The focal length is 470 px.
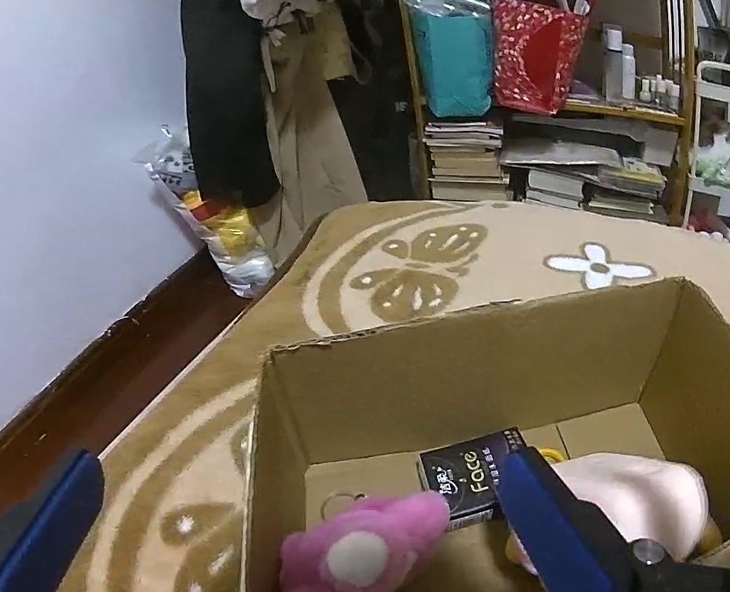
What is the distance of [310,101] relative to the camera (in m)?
1.030

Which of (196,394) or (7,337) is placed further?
(7,337)

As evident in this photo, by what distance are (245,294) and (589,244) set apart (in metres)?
0.982

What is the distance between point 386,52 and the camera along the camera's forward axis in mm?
1123

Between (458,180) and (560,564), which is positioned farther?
(458,180)

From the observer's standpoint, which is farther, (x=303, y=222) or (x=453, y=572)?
(x=303, y=222)

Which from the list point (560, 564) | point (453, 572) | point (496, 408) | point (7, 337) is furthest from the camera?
point (7, 337)

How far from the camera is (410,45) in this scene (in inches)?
38.51

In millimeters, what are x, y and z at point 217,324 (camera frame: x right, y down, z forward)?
(-400, 78, 1233)

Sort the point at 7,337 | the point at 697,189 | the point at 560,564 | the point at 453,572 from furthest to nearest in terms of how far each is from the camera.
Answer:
the point at 697,189 > the point at 7,337 > the point at 453,572 > the point at 560,564

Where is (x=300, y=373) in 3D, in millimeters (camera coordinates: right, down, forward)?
(-32, 39, 230)

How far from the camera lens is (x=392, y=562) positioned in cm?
14.4

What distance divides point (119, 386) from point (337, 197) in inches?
28.74

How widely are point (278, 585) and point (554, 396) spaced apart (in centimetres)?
19.4

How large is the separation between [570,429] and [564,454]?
0.065 ft

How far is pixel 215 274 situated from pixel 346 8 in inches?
32.81

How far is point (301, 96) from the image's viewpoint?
3.347 ft

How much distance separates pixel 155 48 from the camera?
0.988 m

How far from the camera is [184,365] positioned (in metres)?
1.111

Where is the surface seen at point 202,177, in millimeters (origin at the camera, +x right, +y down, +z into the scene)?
(-368, -278, 1016)

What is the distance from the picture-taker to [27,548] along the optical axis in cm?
5.7

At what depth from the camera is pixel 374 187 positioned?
118.7cm

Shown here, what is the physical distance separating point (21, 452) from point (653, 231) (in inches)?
49.02
